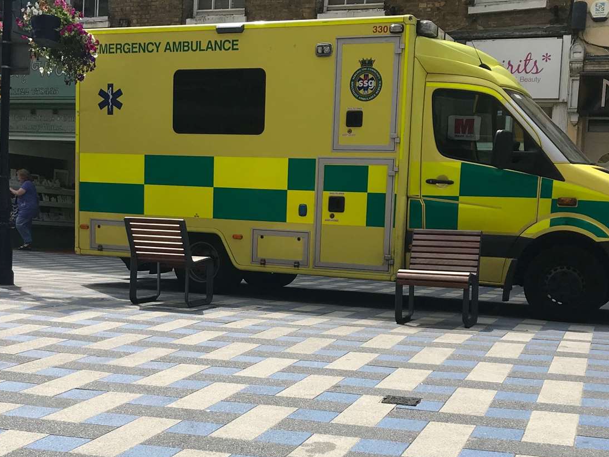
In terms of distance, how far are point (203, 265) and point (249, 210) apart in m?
1.13

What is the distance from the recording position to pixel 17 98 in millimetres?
17140

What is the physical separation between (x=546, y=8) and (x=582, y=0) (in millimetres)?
558

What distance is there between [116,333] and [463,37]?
9021 mm

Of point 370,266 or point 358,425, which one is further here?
point 370,266

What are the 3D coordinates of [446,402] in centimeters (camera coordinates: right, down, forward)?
(82, 101, 499)

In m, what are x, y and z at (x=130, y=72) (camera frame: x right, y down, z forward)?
(-2.16, -1.93, 10.52)

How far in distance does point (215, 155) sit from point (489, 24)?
6.10m

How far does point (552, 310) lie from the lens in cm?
888

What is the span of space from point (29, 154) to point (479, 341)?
13.2 m

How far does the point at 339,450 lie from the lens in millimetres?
4018

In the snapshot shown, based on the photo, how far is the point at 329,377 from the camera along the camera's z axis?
555cm

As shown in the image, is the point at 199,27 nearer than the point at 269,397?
No

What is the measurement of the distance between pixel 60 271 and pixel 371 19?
20.9ft

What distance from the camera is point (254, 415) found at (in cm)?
457

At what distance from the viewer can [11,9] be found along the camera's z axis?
33.0 ft

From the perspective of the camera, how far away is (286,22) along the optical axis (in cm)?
974

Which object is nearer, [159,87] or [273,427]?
[273,427]

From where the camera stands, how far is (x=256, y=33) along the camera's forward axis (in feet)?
32.2

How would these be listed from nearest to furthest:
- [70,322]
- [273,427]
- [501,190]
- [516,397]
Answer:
[273,427] → [516,397] → [70,322] → [501,190]

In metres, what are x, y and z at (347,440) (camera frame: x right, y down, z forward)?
(0.21, 1.03, 4.19)

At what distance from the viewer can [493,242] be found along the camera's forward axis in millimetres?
8960

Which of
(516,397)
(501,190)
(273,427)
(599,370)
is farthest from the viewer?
(501,190)
